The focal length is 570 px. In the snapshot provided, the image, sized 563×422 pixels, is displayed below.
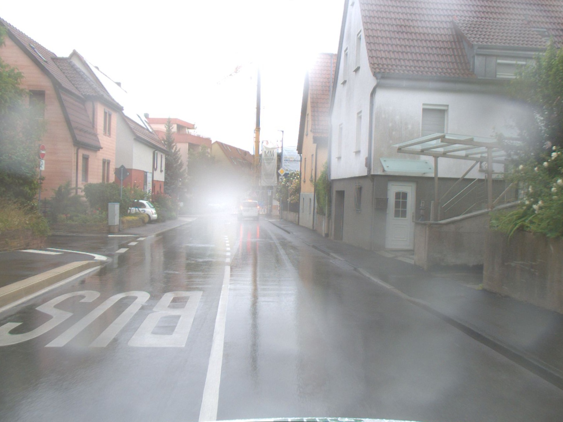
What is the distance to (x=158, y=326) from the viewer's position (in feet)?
23.2

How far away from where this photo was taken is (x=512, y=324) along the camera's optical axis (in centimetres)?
689

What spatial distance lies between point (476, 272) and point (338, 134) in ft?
41.8

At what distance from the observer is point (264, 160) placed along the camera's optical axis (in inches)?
2813

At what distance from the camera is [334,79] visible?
82.0 ft

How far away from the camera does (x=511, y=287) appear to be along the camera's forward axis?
8858 mm

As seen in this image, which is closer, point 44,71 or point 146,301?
point 146,301

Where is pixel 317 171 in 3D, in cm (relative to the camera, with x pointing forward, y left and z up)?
(3194, -201, 214)

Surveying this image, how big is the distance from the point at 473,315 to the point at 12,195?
45.0ft

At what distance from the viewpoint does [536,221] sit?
8.03 m

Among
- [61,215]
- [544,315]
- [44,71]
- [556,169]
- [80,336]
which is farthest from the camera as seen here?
[44,71]

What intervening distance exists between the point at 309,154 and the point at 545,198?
2756cm

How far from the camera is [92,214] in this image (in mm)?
31099

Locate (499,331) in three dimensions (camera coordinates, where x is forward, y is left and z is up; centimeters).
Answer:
(654, -252, -133)

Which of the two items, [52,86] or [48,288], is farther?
[52,86]

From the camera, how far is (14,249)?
15.0 metres

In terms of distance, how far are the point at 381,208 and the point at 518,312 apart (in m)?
10.5

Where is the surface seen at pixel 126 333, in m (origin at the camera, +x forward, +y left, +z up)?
(6.66, 1.80, -1.36)

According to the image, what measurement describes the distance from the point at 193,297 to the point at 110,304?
137 cm

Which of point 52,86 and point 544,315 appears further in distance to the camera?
point 52,86

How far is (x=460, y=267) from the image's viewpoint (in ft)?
41.7

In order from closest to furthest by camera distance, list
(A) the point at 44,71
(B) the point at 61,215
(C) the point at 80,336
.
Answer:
(C) the point at 80,336
(B) the point at 61,215
(A) the point at 44,71

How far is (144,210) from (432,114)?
26561mm
